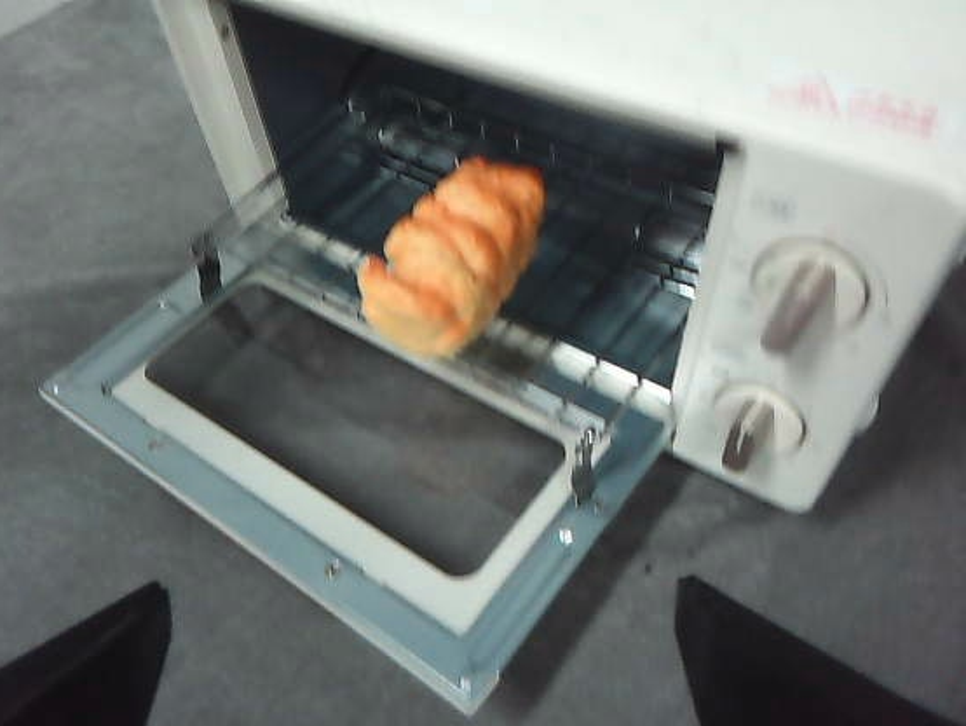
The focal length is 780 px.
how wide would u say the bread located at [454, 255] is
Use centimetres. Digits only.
6
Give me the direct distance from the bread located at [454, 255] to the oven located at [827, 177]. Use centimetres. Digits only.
15
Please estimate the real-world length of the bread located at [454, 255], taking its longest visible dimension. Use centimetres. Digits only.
11
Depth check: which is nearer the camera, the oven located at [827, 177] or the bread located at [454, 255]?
oven
